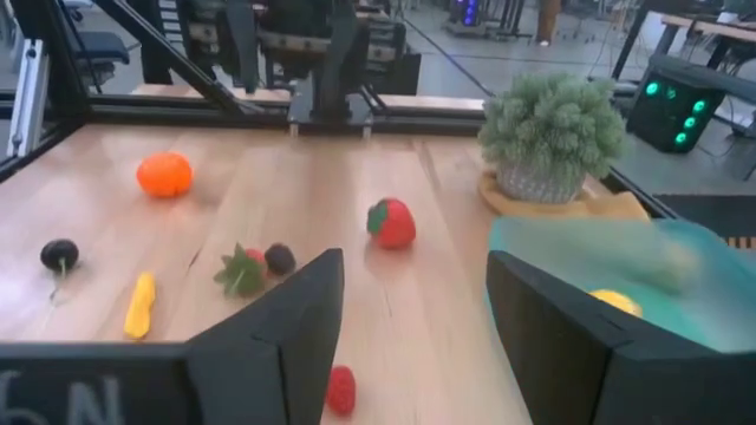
Measured against the bushy plant at (x=552, y=130) and the strawberry at (x=390, y=216), the gripper tips sit closer to the strawberry.
